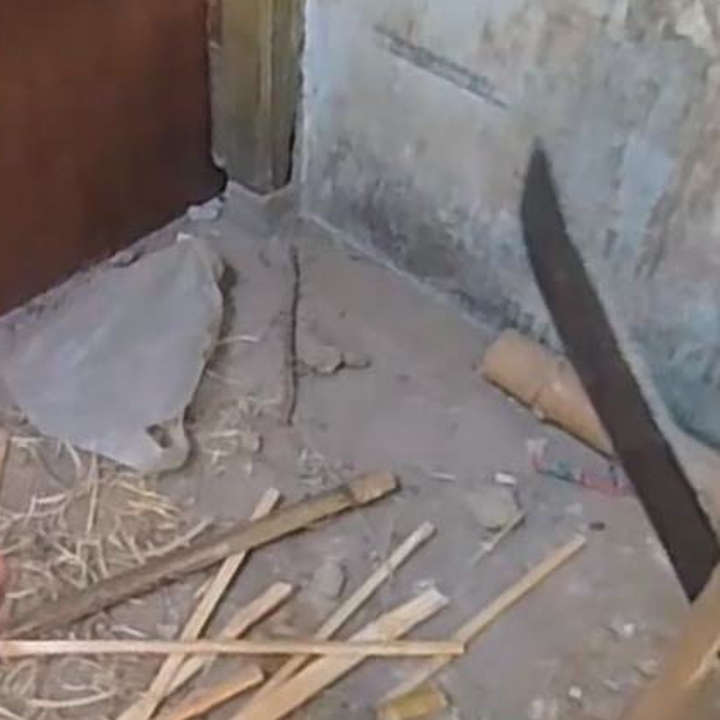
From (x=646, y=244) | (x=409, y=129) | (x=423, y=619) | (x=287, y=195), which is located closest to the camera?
(x=423, y=619)

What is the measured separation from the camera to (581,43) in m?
1.030

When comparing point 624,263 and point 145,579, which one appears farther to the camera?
point 624,263

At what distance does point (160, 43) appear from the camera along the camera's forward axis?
1.250 meters

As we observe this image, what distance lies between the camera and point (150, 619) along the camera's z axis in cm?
97.9

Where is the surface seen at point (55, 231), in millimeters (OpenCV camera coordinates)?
(-366, -156, 1262)

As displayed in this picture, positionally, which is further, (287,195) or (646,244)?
(287,195)

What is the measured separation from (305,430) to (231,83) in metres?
0.465

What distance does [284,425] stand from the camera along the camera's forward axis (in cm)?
116.9

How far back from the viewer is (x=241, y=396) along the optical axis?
3.931 ft

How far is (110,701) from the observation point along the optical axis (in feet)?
3.008

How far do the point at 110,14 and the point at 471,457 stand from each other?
632 mm

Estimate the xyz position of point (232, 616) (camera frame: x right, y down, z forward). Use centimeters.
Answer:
(-12.0, 24.1, 99.1)

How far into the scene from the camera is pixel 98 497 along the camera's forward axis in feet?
3.530

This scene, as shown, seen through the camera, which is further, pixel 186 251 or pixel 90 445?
pixel 186 251

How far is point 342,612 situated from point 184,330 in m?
0.368

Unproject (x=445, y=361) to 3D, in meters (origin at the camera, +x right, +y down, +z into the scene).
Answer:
(0.102, 0.002, 1.289)

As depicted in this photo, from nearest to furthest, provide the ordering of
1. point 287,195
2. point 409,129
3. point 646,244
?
point 646,244 < point 409,129 < point 287,195

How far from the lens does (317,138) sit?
1357mm

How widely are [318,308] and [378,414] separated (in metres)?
0.212

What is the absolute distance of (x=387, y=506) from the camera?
109.4cm

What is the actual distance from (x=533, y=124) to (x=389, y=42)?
7.90 inches

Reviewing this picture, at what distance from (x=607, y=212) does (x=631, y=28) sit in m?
0.190
